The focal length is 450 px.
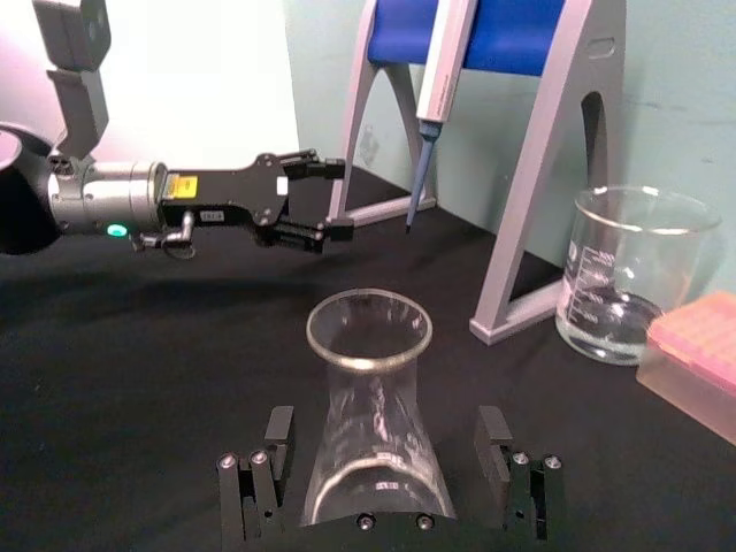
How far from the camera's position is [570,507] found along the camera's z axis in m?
0.26

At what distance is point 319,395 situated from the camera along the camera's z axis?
337mm

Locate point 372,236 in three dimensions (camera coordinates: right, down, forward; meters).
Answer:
(0.009, -0.051, 0.576)

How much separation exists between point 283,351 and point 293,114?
2.653 feet

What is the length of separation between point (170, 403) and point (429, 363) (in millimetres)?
201

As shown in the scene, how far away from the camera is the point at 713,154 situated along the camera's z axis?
338 millimetres

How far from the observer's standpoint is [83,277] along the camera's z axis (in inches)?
20.02

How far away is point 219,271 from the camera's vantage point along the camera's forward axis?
1.671 feet

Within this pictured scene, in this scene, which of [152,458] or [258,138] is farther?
[258,138]

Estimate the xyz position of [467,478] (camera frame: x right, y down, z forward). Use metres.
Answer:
(0.062, 0.123, 0.274)

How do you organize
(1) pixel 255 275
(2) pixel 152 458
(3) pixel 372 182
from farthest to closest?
(3) pixel 372 182
(1) pixel 255 275
(2) pixel 152 458

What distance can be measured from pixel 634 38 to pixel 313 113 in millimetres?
696

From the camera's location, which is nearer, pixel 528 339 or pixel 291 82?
pixel 528 339

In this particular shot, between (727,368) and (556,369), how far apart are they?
107mm

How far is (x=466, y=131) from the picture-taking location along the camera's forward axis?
0.57 meters

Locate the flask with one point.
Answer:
(370, 404)

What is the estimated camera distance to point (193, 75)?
36.63 inches

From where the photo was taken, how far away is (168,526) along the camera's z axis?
0.833ft
